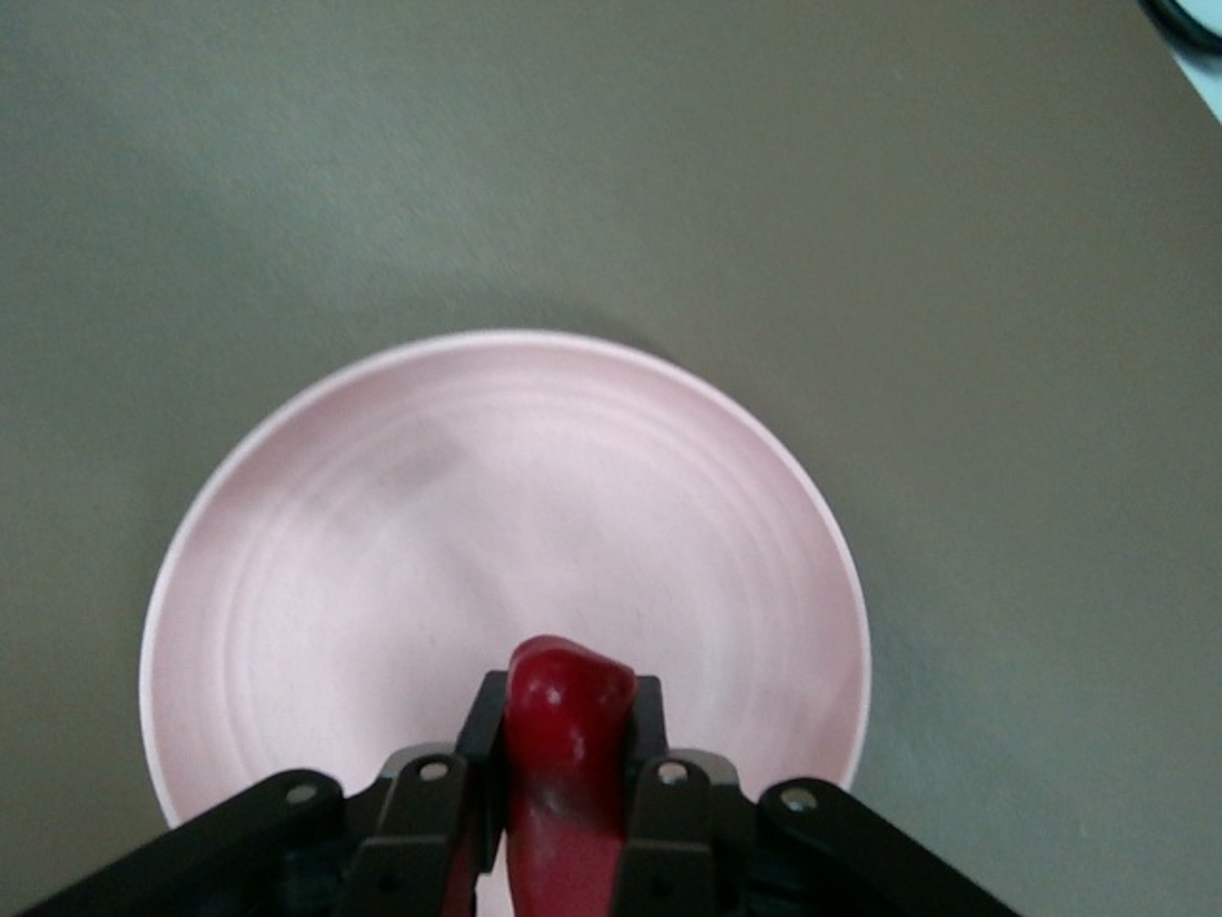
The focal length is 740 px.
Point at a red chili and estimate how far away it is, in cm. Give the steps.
Pixel: (569, 696)
Endpoints: (511, 774), (621, 783)
Apparent span = √((621 − 511)² + (783 − 774)²) = 110 px
True span ≈ 2.0 cm
Depth = focal length × true span / apparent span = 740 × 2.0 / 110 = 13.5 cm
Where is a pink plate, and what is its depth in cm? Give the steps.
Pixel: (468, 495)
Endpoints: (156, 586), (847, 551)
Apparent span = √((847 − 156)² + (586 − 551)²) = 692 px
True span ≈ 18.3 cm
Depth = focal length × true span / apparent span = 740 × 18.3 / 692 = 19.6 cm
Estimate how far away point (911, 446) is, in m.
0.234
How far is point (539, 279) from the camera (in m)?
0.215
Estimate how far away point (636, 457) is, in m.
0.216
